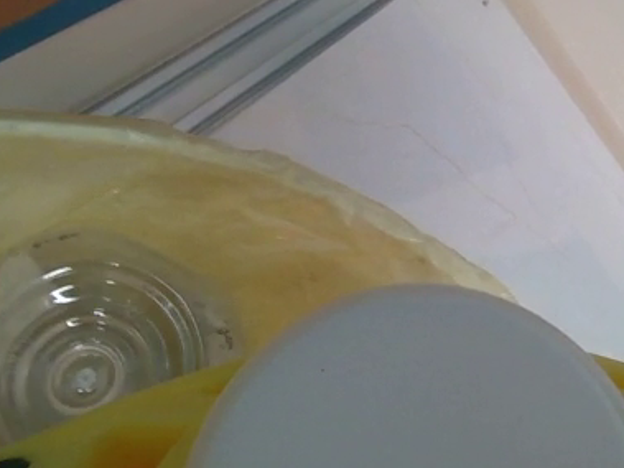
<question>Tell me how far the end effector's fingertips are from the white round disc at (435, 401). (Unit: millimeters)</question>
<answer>42</answer>
